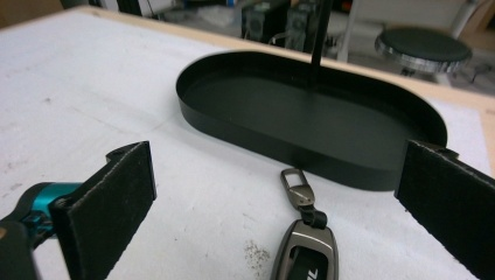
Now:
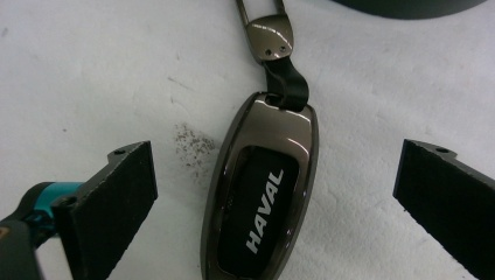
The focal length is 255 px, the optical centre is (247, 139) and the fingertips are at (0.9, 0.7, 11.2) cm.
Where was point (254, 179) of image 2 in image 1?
[299, 276]
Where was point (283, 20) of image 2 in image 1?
[307, 187]
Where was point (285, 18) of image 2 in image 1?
[308, 186]
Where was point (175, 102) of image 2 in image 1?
[246, 227]
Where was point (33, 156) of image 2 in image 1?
[151, 255]
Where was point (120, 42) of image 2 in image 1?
[217, 194]
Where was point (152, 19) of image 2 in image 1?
[236, 184]
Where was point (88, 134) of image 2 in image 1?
[189, 243]
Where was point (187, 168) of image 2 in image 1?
[252, 270]
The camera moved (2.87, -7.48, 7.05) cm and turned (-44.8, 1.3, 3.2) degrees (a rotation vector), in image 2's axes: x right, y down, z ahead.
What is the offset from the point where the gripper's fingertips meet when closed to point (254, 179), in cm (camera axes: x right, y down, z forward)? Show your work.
Match in image 1: (299, 276)
Lens distortion: small
With the camera's turn undone = (299, 276) rotated by (44.8, -1.3, -3.2) degrees = (290, 60)
Parallax in y = 60 - 179 = -119 px
Pixels from centre = 60 - 139 = -79 px
Depth = (focal length * move down - pixels from centre * move ahead) / parallax = (255 * (-7.48) - (-79) * 7.05) / (-119) = (-1907.4 - (-556.95)) / (-119) = -1350.45 / (-119) = 11.3 cm
Right of the camera = (x - centre x) * depth / focal length = (254 - 247) * 11.3 / 255 = 0.3 cm
Down from the camera = (y - centre y) * depth / focal length = (179 - 139) * 11.3 / 255 = 1.8 cm
From the fingertips = (right, down, depth) - fingertips = (0.3, 1.8, 11.3) - (0.9, 0.7, 11.2) = (-0.6, 1.1, 0.1) cm
Is that point where the fingertips would close? maybe
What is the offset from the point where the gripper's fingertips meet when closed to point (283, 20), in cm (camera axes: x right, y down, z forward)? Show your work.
Match in image 1: (307, 187)
Lens distortion: small
With the camera's turn undone = (307, 187) rotated by (44.8, -1.3, -3.2) degrees = (308, -38)
Parallax in y = -38 - 20 = -58 px
Pixels from centre = -38 - 139 = -177 px
Depth = (focal length * move down - pixels from centre * move ahead) / parallax = (255 * (-7.48) - (-177) * 7.05) / (-58) = (-1907.4 - (-1247.85)) / (-58) = -659.55 / (-58) = 11.4 cm
Right of the camera = (x - centre x) * depth / focal length = (283 - 247) * 11.4 / 255 = 1.6 cm
Down from the camera = (y - centre y) * depth / focal length = (20 - 139) * 11.4 / 255 = -5.3 cm
From the fingertips = (right, down, depth) - fingertips = (1.6, -5.3, 11.4) - (0.9, 0.7, 11.2) = (0.7, -6.0, 0.2) cm
Is that point where the fingertips would close? no
